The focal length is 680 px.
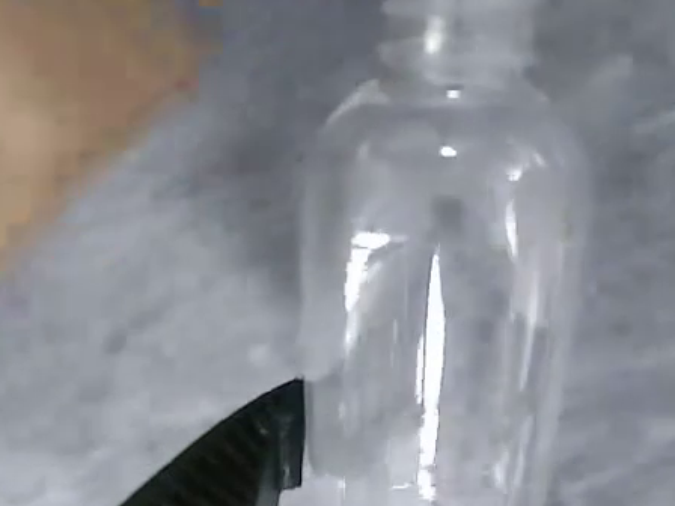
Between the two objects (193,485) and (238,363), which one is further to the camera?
(238,363)

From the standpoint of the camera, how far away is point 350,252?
117mm

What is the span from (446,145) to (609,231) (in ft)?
0.126

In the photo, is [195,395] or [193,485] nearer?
[193,485]

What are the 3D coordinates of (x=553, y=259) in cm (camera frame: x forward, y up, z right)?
(11.8, -0.1, 3.8)

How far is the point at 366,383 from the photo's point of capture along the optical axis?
4.94 inches

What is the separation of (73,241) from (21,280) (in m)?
0.014

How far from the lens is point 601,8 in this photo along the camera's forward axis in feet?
0.357

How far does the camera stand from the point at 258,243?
0.425 ft

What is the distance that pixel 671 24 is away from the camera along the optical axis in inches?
4.29

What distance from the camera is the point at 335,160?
0.384 ft

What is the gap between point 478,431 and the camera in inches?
5.03

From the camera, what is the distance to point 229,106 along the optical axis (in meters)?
0.119

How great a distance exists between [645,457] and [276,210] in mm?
97

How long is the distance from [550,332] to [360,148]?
5.0 cm

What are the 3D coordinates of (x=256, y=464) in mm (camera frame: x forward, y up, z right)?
(106, -33, -13)

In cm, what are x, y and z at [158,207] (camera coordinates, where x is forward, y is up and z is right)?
(12.8, 0.8, -3.3)

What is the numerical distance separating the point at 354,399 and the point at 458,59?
0.064 meters

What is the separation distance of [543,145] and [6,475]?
0.449 feet

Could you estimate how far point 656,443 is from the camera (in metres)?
0.143
